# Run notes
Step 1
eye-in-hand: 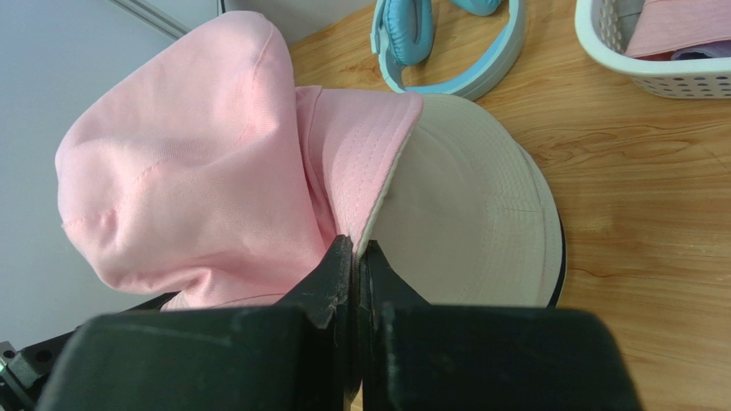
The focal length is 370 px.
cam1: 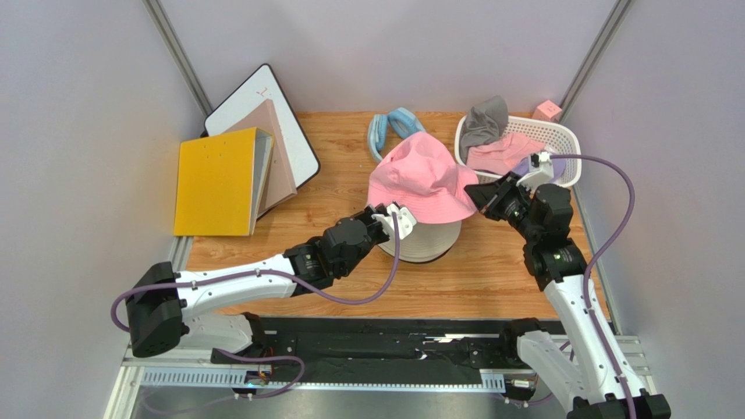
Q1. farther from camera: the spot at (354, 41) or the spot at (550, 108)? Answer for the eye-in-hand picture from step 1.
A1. the spot at (354, 41)

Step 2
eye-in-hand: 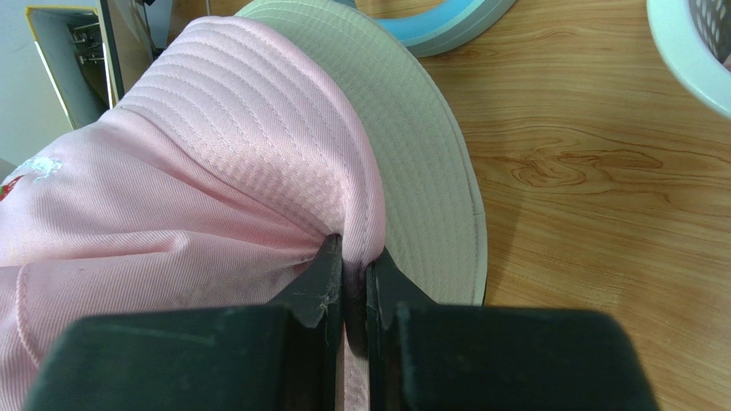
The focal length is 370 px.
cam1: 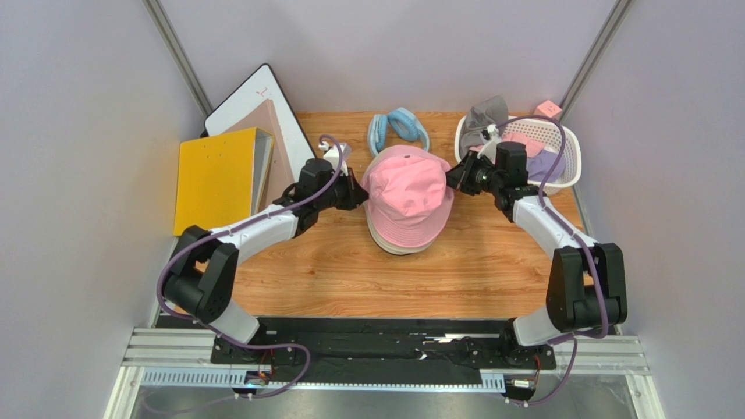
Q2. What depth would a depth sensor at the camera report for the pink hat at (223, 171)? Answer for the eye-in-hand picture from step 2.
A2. It's roughly 0.134 m from the lens.

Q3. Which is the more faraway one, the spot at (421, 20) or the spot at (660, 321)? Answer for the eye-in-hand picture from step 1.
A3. the spot at (421, 20)

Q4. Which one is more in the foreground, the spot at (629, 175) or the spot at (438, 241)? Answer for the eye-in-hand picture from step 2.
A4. The spot at (438, 241), by the look of it.

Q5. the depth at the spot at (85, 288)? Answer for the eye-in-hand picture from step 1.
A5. It's 0.730 m away.

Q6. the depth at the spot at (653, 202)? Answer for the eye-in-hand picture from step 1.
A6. Approximately 0.302 m.

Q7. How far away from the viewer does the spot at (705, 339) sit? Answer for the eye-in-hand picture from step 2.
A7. It's 0.191 m away.

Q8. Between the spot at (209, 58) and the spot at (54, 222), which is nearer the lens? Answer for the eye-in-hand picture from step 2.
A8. The spot at (54, 222) is the nearer one.

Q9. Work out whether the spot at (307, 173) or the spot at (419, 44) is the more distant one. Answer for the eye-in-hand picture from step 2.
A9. That would be the spot at (419, 44).

